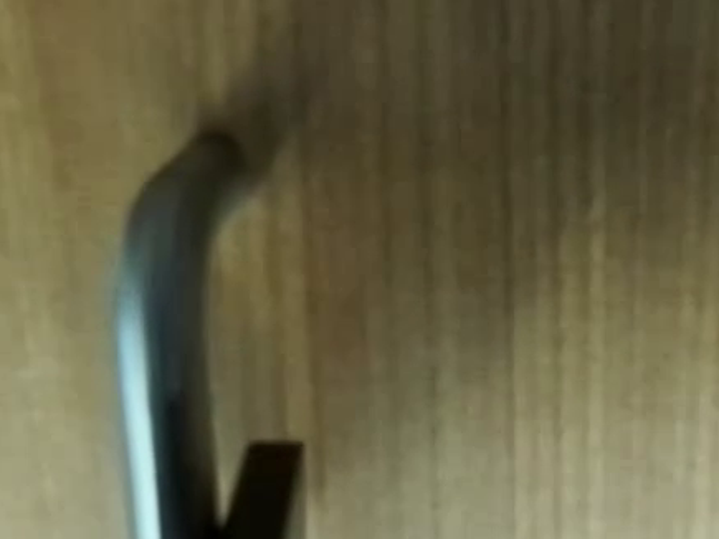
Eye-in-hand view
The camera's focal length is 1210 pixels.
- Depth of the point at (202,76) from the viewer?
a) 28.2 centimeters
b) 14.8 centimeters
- b) 14.8 centimeters
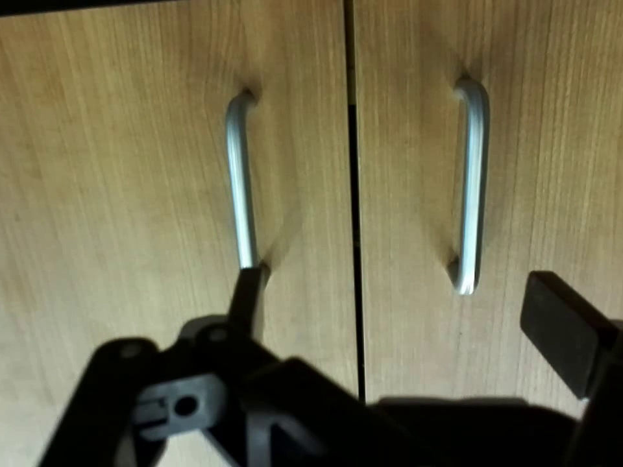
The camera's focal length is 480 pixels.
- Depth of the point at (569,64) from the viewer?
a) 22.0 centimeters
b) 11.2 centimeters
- a) 22.0 centimeters
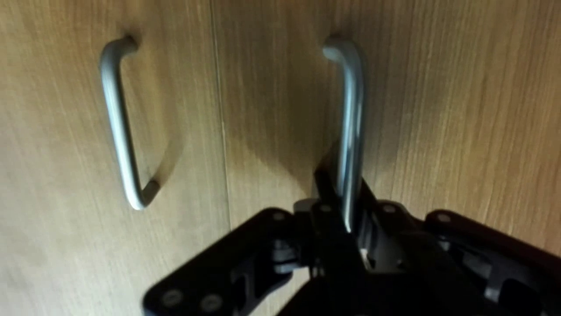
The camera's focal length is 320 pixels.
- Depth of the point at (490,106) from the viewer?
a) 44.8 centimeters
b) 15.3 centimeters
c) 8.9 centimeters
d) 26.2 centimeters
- b) 15.3 centimeters
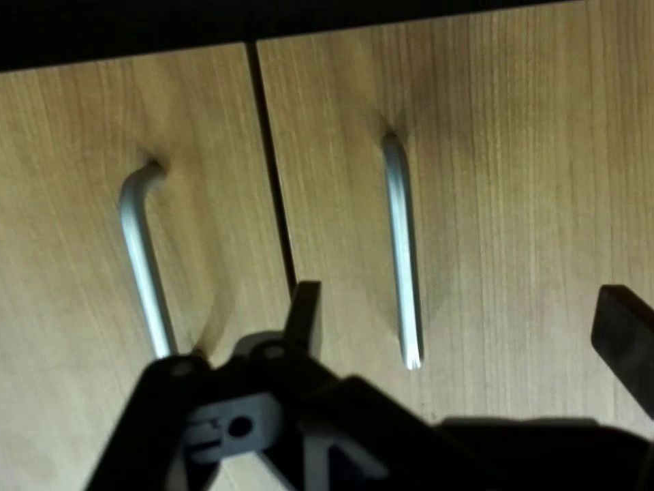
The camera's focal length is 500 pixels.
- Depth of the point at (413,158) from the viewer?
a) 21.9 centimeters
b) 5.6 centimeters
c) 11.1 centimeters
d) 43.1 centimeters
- a) 21.9 centimeters
